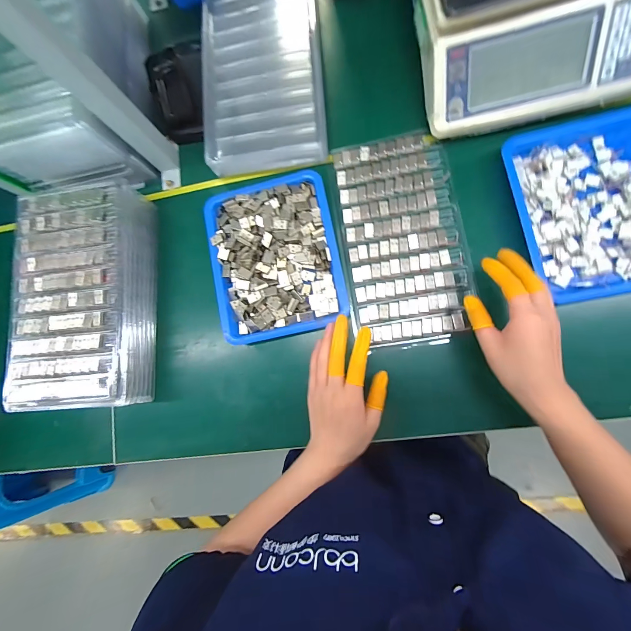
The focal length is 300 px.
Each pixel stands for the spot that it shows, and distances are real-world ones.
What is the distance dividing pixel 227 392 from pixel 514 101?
531 mm

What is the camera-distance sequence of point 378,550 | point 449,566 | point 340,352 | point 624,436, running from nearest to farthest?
point 449,566
point 378,550
point 340,352
point 624,436

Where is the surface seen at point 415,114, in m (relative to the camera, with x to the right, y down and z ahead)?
(0.153, -0.306, 0.448)

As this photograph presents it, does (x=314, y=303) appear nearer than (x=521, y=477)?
Yes

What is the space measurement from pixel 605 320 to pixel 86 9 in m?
0.76

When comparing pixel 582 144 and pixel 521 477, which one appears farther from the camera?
pixel 521 477

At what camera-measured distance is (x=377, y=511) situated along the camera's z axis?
0.817ft

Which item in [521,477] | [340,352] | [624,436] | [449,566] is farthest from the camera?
[624,436]

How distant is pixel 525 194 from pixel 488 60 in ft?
0.53

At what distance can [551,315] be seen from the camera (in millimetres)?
285

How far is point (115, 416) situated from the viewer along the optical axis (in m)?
0.45

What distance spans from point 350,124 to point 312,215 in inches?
7.38

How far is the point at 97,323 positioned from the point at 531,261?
1.803 feet

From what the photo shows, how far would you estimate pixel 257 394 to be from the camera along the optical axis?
421 mm

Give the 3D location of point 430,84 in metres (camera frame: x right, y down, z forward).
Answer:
(0.146, -0.293, 0.373)

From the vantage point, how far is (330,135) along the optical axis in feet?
1.52

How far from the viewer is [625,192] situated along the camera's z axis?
0.36m

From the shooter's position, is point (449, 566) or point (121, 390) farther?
point (121, 390)

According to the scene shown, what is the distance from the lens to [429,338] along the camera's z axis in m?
0.38

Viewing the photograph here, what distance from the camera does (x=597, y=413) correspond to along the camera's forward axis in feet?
1.20

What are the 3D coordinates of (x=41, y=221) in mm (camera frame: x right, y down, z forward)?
(-378, -130, 418)

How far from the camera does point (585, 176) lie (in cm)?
36.8

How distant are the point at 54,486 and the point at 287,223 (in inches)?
68.47
